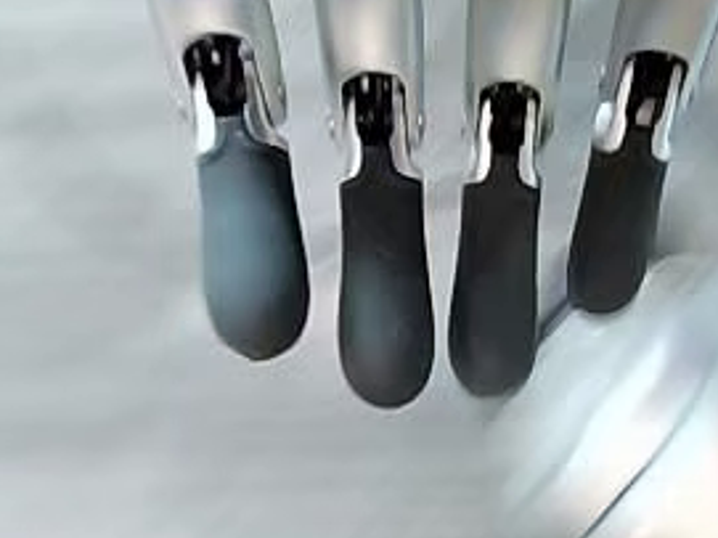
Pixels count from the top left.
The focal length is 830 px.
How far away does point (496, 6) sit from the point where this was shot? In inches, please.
~5.1 in
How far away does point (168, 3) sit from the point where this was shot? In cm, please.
~12.7 cm
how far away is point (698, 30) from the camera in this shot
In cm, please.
~13.8 cm
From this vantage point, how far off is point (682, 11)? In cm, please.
~13.8 cm
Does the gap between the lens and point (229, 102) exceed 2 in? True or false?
True
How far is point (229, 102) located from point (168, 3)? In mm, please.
~17 mm
